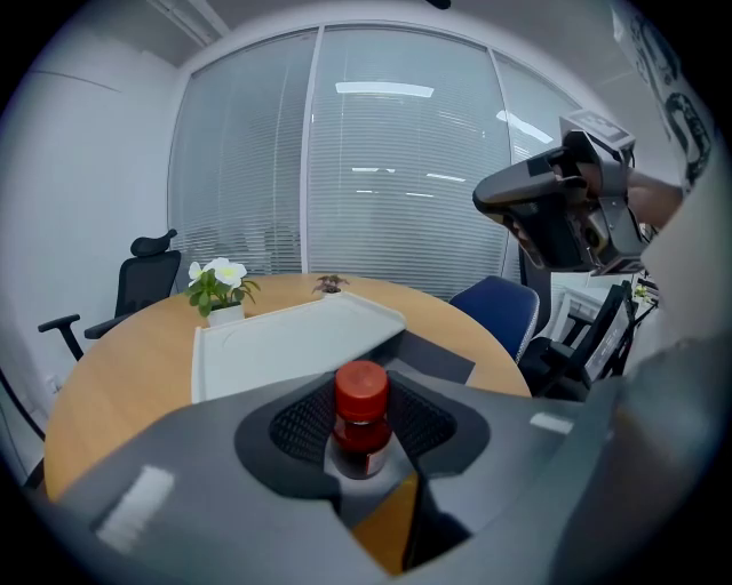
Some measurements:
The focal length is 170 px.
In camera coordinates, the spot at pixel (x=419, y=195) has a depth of 750 mm.
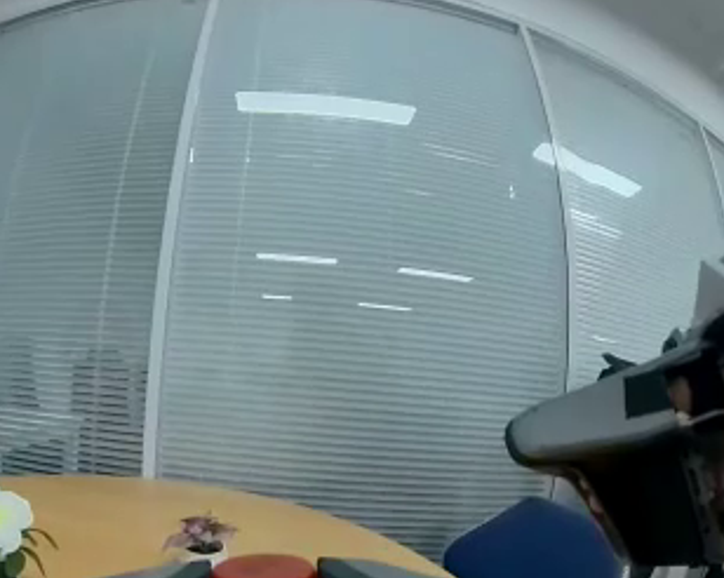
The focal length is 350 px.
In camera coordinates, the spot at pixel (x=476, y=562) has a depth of 608 mm.
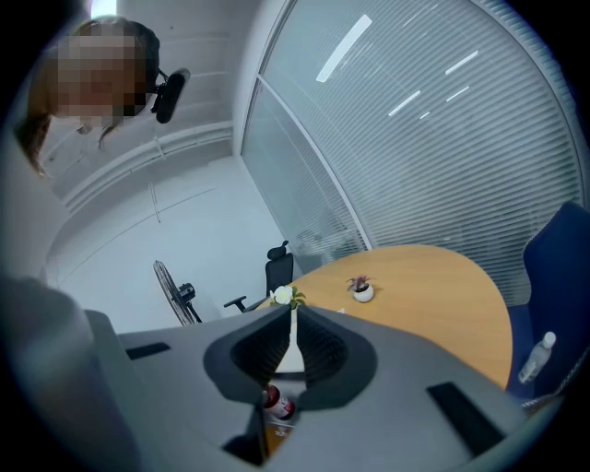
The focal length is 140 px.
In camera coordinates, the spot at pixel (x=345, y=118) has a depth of 555 mm.
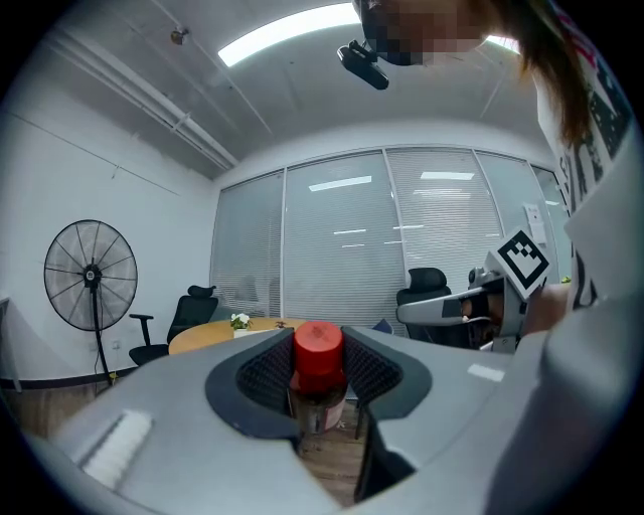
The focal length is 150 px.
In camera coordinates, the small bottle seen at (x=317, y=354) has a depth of 91 mm.
